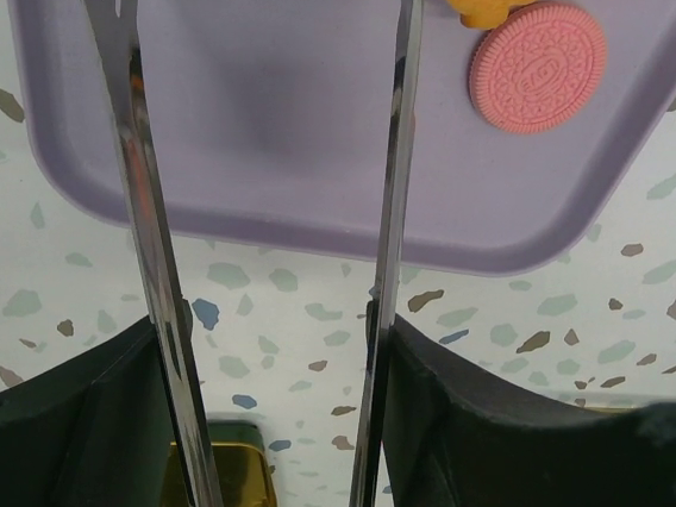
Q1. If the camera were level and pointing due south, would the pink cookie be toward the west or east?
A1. West

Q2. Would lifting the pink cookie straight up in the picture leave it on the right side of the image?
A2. Yes

